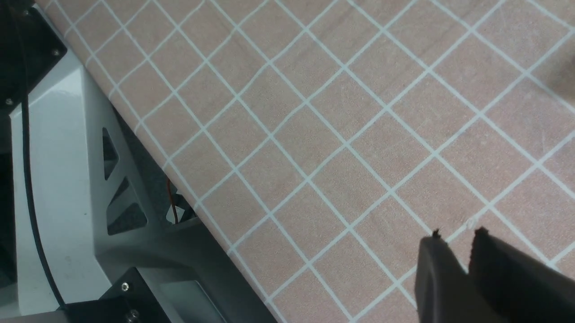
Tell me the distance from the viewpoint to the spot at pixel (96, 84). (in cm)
Roughly 43.4 centimetres.
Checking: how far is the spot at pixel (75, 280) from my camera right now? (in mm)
Somewhere near 429 millimetres.
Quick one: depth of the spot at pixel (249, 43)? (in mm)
Maybe 349 millimetres.
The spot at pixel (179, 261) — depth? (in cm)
55.0 centimetres from the camera.
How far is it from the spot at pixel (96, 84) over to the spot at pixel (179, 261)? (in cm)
Roughly 25.1 centimetres.
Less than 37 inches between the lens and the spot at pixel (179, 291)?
yes
